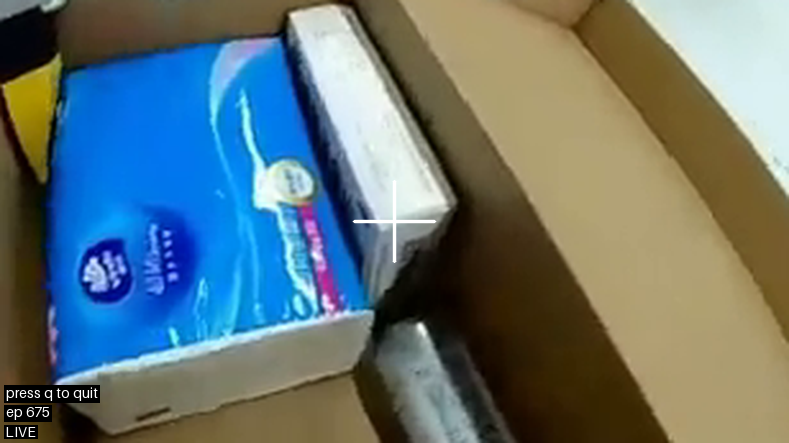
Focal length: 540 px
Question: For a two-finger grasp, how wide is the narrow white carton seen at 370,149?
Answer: I'd estimate 1.2 in.

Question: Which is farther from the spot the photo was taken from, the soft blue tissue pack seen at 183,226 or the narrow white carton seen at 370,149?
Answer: The narrow white carton, I'd say.

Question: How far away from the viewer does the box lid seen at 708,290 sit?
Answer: It's about 7.3 in away.

